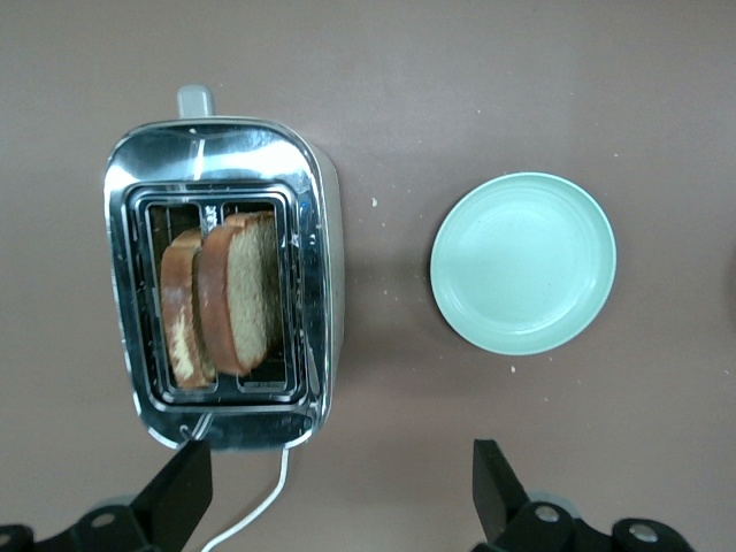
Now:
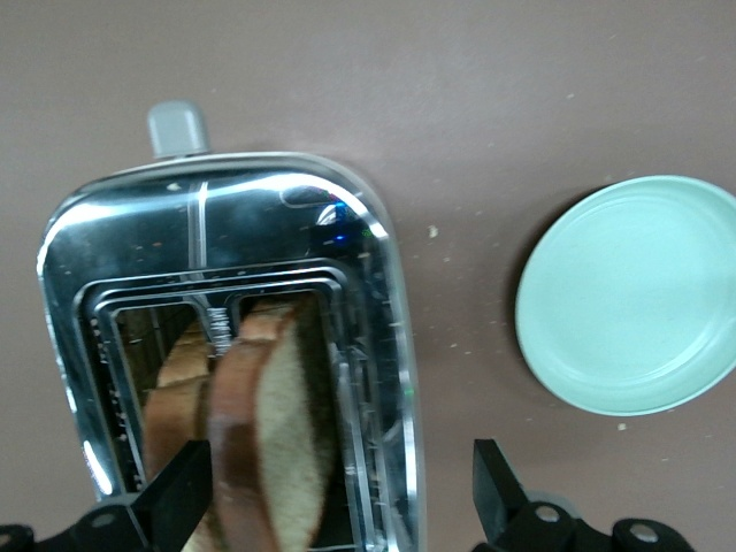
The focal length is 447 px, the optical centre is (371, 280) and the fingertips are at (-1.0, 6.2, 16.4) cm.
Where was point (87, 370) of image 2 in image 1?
[126, 241]
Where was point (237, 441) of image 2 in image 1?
[215, 268]
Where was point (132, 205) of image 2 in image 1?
[162, 138]
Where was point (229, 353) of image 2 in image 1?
[215, 229]
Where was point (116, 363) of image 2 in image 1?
[144, 238]
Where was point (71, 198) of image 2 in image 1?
[123, 139]
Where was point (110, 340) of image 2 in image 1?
[143, 222]
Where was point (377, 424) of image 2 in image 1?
[304, 293]
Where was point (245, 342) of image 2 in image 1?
[225, 225]
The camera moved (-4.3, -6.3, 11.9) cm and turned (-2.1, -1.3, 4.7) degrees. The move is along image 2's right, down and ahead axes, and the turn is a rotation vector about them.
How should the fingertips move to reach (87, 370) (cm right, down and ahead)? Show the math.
Same point in image 1: (126, 241)
Lens distortion: small
Corrected for the turn = (126, 241) rotated by (2.1, 1.3, -4.7) degrees = (135, 245)
Disparity in y = 245 - 370 = -125 px
Pixels from centre = 245 - 280 = -35 px
Depth = (focal length * move down - pixels from centre * move ahead) / disparity = (447 * (-6.3) - (-35) * 11.9) / (-125) = (-2816.1 - (-416.5)) / (-125) = -2399.6 / (-125) = 19.2 cm
Right of the camera = (x - centre x) * depth / focal length = (87 - 371) * 19.2 / 447 = -12.2 cm
Down from the camera = (y - centre y) * depth / focal length = (370 - 280) * 19.2 / 447 = 3.9 cm
From the fingertips = (right, down, depth) - fingertips = (-12.2, 3.9, 19.2) - (-1.0, 6.2, 16.4) = (-11.2, -2.3, 2.8) cm
Would the fingertips close on that exact spot? no
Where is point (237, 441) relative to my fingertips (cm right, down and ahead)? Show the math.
Same point in image 1: (215, 268)
Lens distortion: small
Corrected for the turn = (215, 268) rotated by (2.1, 1.3, -4.7) degrees = (225, 264)
Disparity in y = 264 - 441 = -177 px
Pixels from centre = 264 - 280 = -16 px
Depth = (focal length * move down - pixels from centre * move ahead) / disparity = (447 * (-6.3) - (-16) * 11.9) / (-177) = (-2816.1 - (-190.4)) / (-177) = -2625.7 / (-177) = 14.8 cm
Right of the camera = (x - centre x) * depth / focal length = (237 - 371) * 14.8 / 447 = -4.4 cm
Down from the camera = (y - centre y) * depth / focal length = (441 - 280) * 14.8 / 447 = 5.3 cm
From the fingertips = (right, down, depth) - fingertips = (-4.4, 5.3, 14.8) - (-1.0, 6.2, 16.4) = (-3.4, -0.9, -1.6) cm
Would the fingertips close on that exact spot? maybe
